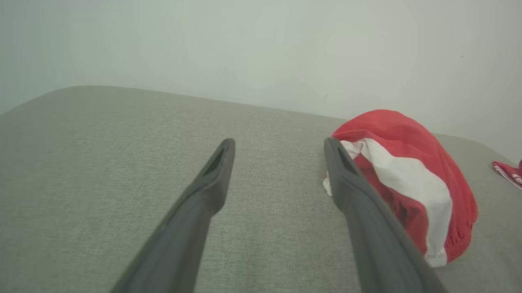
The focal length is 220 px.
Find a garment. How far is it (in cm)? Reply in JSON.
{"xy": [410, 180], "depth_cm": 18.8}
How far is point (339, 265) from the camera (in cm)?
20.1
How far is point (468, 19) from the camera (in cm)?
59.5
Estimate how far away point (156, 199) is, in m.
0.21
